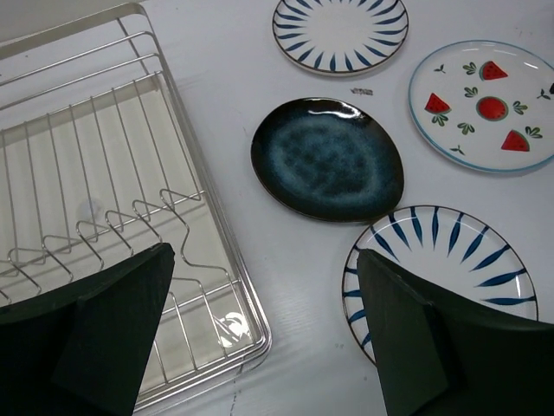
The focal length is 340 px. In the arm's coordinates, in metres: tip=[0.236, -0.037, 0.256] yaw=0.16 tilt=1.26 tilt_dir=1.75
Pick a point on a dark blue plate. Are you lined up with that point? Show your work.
Dark blue plate: pixel (327, 158)
Going straight down, the gripper lands at: (286, 308)
Error right in the image ≈ 0.053 m
Error up in the image ≈ 0.186 m
Image right, in the arm's axes = (cos(yaw), sin(yaw)) = (cos(0.16), sin(0.16)) = (0.987, 0.159)
Image up, in the arm's axes = (-sin(yaw), cos(yaw)) = (-0.159, 0.987)
Move = error right × image right + error up × image up = 0.053 × (0.987, 0.159) + 0.186 × (-0.159, 0.987) = (0.023, 0.192) m
New position = tip + move = (0.236, -0.037) + (0.023, 0.192) = (0.259, 0.155) m
Distance to move = √(0.023² + 0.192²) = 0.193 m
Lined up (within 0.02 m)? 0.193 ≥ 0.02, so no
